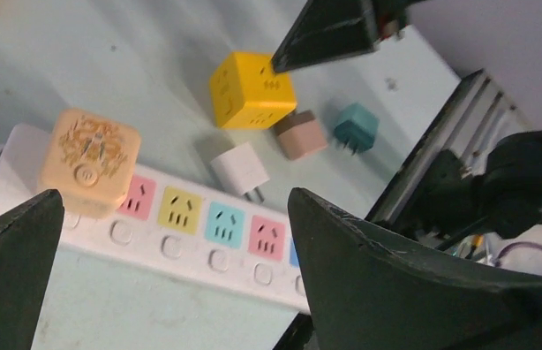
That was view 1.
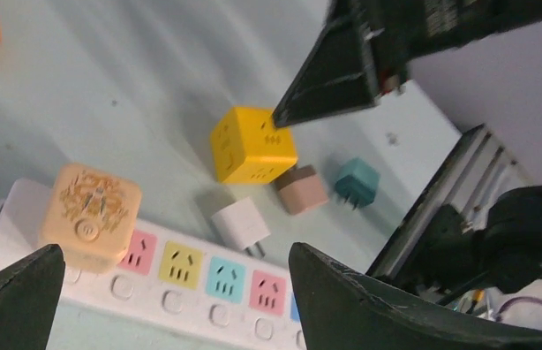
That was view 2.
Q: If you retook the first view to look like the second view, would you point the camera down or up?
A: up
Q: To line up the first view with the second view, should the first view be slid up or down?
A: down
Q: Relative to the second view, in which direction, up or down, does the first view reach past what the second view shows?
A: down
